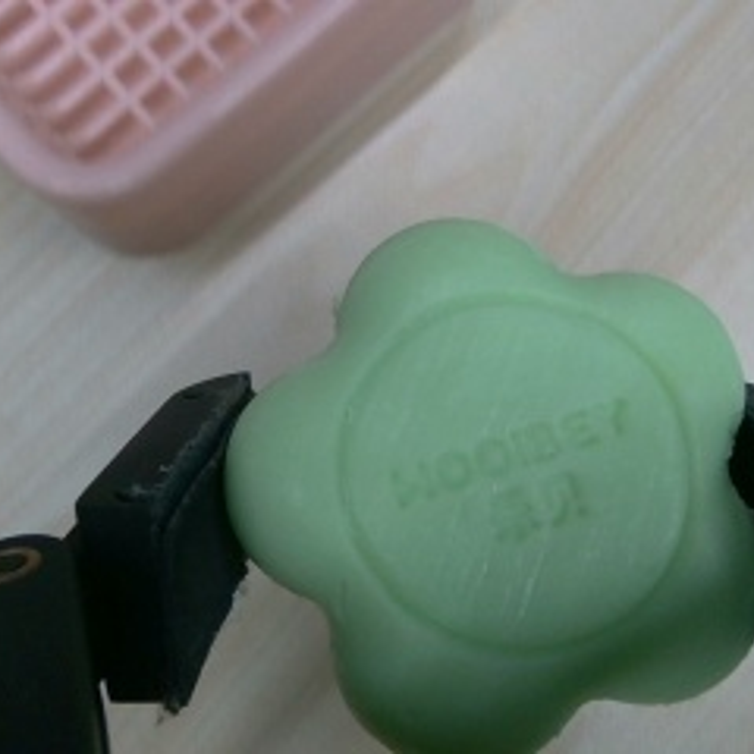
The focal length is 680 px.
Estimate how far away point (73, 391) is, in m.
0.155
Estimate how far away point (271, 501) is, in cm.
7.3
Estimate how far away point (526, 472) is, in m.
0.071
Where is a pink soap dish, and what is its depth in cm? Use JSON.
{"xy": [142, 102], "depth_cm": 14.5}
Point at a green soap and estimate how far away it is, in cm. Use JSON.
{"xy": [482, 491], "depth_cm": 7.1}
